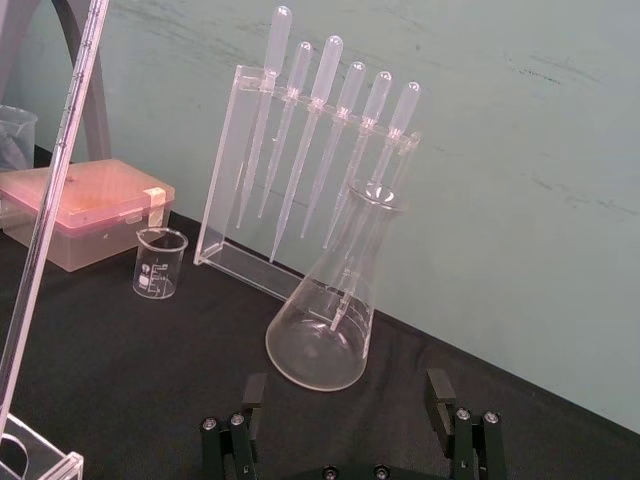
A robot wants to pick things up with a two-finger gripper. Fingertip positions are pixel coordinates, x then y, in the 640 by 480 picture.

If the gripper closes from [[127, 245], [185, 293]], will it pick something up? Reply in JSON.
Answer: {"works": true}

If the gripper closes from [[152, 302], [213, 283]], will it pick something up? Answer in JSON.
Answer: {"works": false, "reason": "misses"}

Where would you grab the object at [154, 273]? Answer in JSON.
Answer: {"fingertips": [[119, 263], [195, 271]]}

